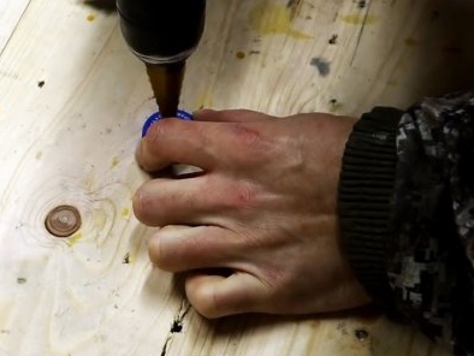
<question>How far apart, point to point, are the blue bottle cap near 158,117 and pixel 73,255?</question>
<answer>9.3cm.</answer>
<question>What's the depth of the drill bit near 166,85 in this frame?</question>
<answer>60.2cm.</answer>
<question>Find the distance between the drill bit near 166,85 and the ribbed cuff near 368,201.</question>
<answer>11.0cm.</answer>
<question>Tell which is farther away: pixel 363,253 or the blue bottle cap near 158,117.</question>
<answer>The blue bottle cap near 158,117.</answer>
<question>Kindly provide the distance between pixel 254,248 and pixel 363,253.</question>
<answer>5.7cm.</answer>
